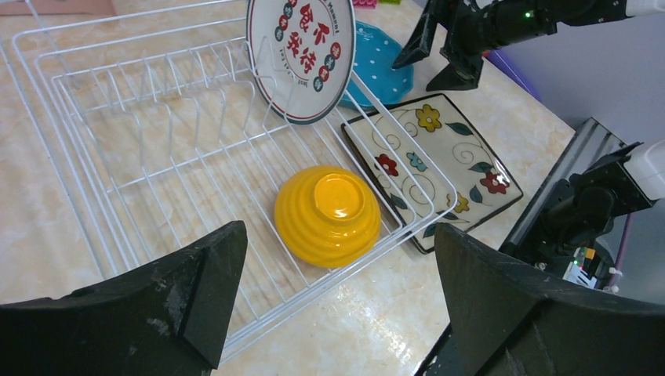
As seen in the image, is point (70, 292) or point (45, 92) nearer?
point (70, 292)

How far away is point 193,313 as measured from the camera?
96 millimetres

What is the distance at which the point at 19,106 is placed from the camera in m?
0.392

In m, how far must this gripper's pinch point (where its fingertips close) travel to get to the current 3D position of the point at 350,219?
0.199

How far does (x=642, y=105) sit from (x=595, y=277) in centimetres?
35.8

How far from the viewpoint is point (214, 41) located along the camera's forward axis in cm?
51.6

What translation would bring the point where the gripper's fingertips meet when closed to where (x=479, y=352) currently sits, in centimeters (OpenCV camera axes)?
(4.2, 3.0, -4.9)

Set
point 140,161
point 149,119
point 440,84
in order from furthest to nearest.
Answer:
point 440,84 → point 149,119 → point 140,161

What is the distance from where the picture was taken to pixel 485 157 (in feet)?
1.713

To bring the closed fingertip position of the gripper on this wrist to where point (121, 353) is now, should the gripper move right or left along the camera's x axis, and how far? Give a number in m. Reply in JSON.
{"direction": "left", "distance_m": 0.042}

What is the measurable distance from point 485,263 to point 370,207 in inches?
11.03

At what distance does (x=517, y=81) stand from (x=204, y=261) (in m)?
0.772

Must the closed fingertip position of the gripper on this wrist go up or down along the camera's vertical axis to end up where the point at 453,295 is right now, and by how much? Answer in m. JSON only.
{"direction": "down", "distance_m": 0.020}

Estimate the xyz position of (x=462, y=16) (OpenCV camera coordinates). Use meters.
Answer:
(0.172, -0.238, 0.466)

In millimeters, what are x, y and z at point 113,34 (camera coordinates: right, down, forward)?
(-320, -219, 476)

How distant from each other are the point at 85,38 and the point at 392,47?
0.464 meters

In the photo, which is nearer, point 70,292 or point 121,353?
point 121,353

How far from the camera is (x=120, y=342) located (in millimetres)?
65

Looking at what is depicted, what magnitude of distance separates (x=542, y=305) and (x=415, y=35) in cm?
51.8

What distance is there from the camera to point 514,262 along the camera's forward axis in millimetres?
98

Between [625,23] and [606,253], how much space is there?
0.387 m

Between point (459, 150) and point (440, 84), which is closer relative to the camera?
point (459, 150)

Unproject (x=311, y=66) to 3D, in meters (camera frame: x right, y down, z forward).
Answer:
(-0.032, -0.149, 0.415)

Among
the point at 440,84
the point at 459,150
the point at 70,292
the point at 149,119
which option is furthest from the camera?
the point at 440,84

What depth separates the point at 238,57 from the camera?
0.512 m

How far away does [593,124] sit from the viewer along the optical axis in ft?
2.184

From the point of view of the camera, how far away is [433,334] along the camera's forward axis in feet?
1.277
